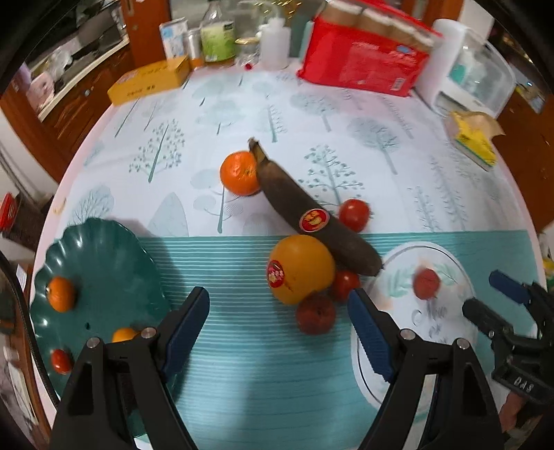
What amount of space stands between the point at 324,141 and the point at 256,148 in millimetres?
142

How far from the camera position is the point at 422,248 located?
20.8 cm

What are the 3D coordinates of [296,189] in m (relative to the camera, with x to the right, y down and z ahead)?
(0.018, -0.039, 0.182)

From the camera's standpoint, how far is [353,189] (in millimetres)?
233

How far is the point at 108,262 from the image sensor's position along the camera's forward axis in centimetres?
17.1

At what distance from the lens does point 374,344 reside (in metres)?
0.074

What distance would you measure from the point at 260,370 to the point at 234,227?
135 mm

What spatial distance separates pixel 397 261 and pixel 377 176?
113mm

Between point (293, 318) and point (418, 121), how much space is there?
448 mm

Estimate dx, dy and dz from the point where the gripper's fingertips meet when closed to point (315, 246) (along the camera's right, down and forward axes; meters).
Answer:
(0.029, -0.026, 0.023)

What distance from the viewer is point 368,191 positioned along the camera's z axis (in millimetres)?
235

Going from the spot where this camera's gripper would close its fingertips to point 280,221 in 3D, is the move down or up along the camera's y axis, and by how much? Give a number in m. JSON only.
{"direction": "up", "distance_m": 0.048}

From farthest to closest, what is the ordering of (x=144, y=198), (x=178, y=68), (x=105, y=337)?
(x=178, y=68) > (x=144, y=198) > (x=105, y=337)

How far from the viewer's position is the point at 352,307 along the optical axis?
0.104 meters

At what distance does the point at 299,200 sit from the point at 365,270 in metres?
0.083

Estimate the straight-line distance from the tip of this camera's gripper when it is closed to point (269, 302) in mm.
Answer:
54

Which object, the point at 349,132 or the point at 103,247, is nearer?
the point at 103,247

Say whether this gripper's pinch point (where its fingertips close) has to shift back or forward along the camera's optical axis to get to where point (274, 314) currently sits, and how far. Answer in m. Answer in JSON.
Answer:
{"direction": "forward", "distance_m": 0.045}

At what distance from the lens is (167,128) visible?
269 mm

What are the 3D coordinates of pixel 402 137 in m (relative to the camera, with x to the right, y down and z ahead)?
(0.217, -0.166, 0.290)

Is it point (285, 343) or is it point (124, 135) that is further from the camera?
point (124, 135)

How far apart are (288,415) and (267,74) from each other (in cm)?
53.9

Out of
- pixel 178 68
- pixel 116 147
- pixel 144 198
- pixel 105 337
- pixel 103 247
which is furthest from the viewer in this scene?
pixel 178 68

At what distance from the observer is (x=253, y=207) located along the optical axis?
21.6 centimetres

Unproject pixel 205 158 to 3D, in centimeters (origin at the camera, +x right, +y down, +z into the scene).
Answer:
(-8.7, -9.4, 24.2)

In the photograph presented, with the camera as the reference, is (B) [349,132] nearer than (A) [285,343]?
No

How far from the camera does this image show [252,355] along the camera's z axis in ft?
0.522
